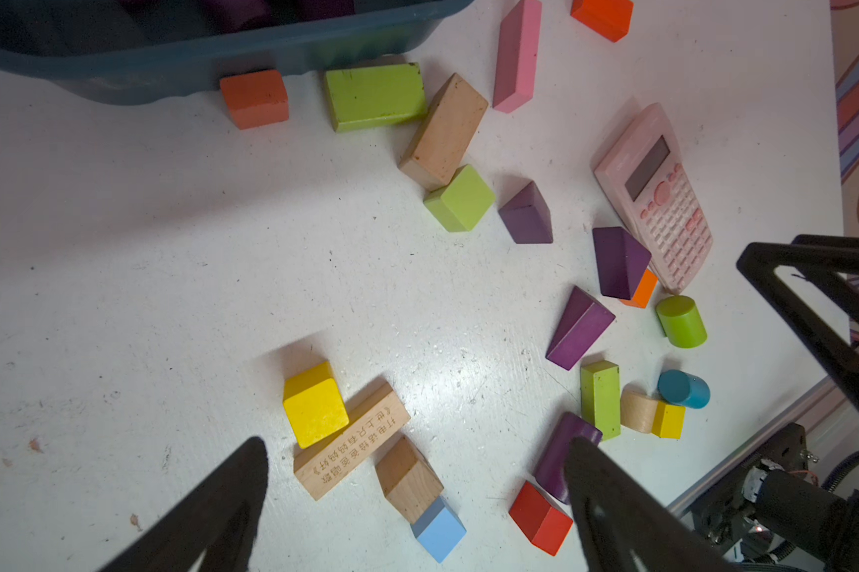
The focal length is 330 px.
(1) If the picture were mirrored top-to-bottom, would the yellow cube seen at <313, 403> then sit nearer the top edge than the pink calculator?
Solution: Yes.
(2) Using a depth slice that isolates whichever of the yellow cube seen at <313, 403> and the pink calculator is nearer, would the slice contain the pink calculator?
Solution: No.
(3) Of the statements the pink calculator is nearer or the orange cube seen at <253, 93> is nearer, regarding closeness to the lens, which one is an error?
Solution: The pink calculator is nearer.
(4) Turn the photo upside down with a half-turn. Is the yellow cube seen at <313, 403> then to the left or right of the pink calculator?
Solution: Right.
(5) If the image is rotated 180 degrees, which side of the pink calculator does the orange cube seen at <253, 93> end up on: left or right?
Solution: Right.
(6) Turn the image a quarter turn anticlockwise: which of the yellow cube seen at <313, 403> or the green block seen at <376, 95> is then nearer the right-hand edge?
Solution: The yellow cube.
